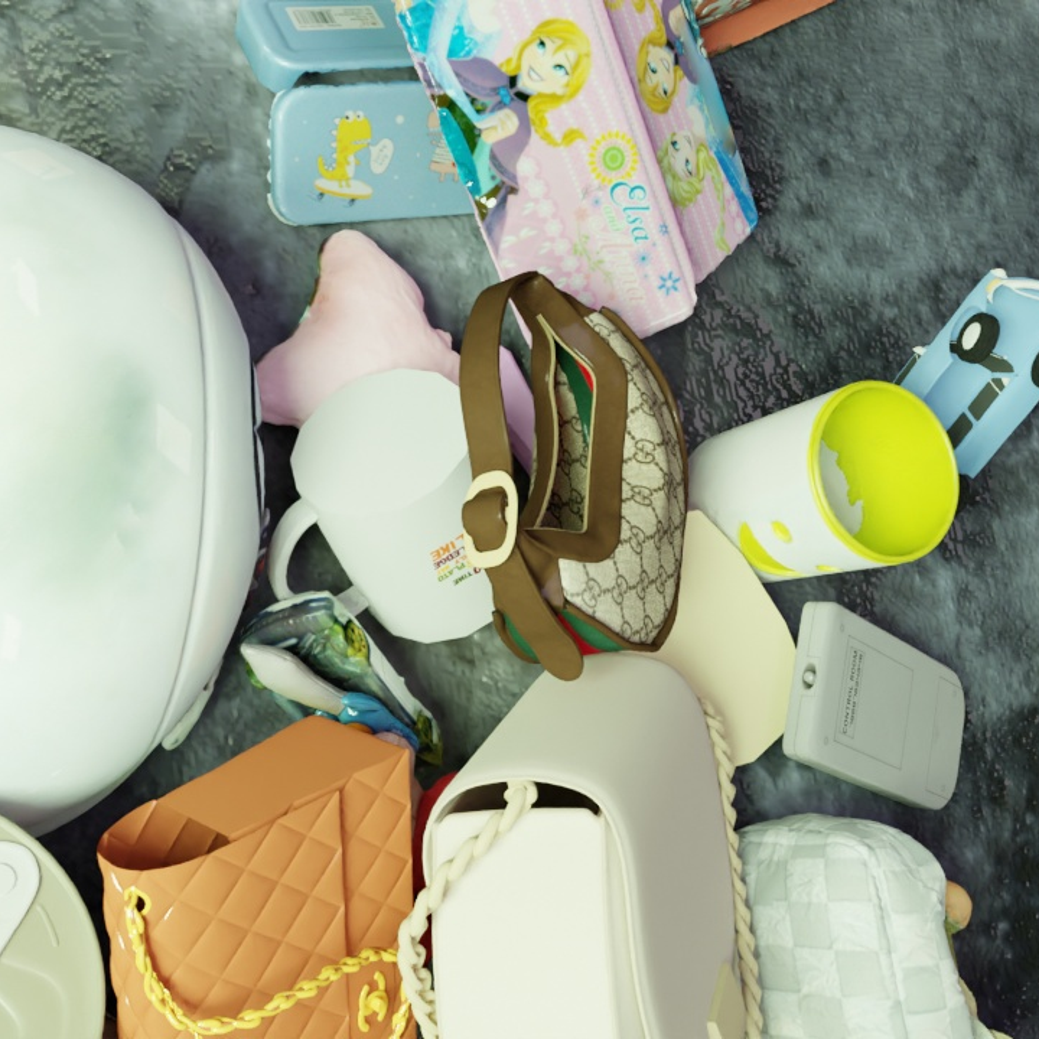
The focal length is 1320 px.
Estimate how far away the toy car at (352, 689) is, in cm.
55.1
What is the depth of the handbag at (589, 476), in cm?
52.2
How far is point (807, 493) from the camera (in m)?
0.59
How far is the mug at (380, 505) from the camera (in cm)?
54.6
